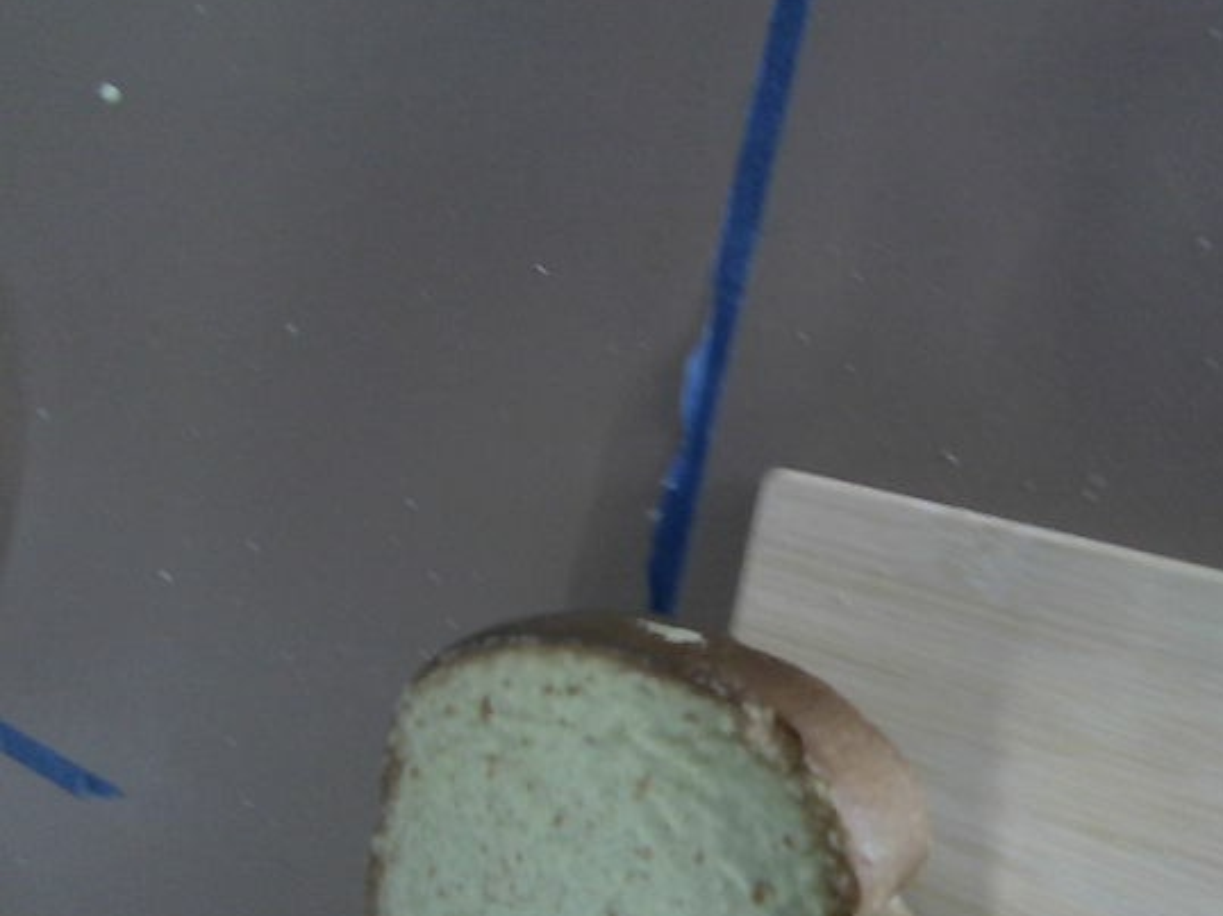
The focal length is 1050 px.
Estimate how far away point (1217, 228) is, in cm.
20.0
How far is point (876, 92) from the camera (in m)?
0.229
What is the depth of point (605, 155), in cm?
25.7
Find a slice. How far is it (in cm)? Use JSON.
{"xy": [644, 819], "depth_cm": 15.2}
